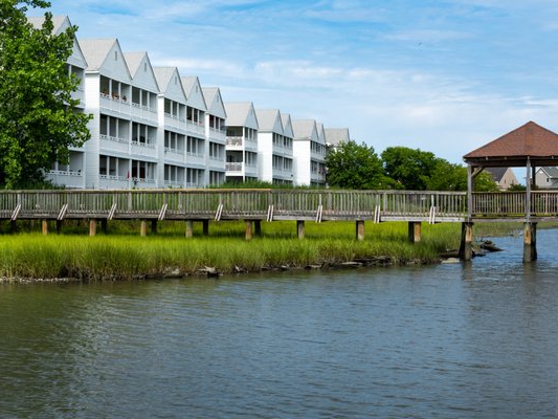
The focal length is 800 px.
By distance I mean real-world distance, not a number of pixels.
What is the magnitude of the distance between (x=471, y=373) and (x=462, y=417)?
2870 millimetres

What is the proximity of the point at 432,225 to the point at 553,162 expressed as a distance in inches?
571

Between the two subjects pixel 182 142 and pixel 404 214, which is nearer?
pixel 404 214

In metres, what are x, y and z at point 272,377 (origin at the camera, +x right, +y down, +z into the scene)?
(-0.11, 3.06, 14.57)

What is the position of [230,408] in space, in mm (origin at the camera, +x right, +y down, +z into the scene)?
(-763, 3143, 12672)

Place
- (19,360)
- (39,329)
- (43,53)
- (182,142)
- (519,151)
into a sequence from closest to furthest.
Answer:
(19,360)
(39,329)
(519,151)
(43,53)
(182,142)

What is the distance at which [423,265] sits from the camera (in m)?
35.2

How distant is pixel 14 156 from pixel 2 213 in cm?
414

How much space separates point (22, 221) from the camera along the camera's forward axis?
139 feet

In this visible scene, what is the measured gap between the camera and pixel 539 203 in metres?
36.8

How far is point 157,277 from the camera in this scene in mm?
29224

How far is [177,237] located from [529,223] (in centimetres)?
1651

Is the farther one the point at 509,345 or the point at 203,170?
the point at 203,170

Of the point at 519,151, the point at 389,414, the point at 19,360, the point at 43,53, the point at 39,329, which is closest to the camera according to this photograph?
the point at 389,414

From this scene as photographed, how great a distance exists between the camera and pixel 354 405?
41.9 feet

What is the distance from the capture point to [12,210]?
39.2 meters

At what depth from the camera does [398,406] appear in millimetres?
12710

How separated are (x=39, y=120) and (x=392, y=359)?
31.1m

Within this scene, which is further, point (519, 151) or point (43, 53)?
point (43, 53)

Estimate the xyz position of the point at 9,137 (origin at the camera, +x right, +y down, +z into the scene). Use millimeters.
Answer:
(-13891, -3703, 41502)

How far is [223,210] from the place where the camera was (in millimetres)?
37333

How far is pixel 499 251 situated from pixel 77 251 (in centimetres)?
2585

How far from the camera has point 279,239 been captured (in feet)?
118
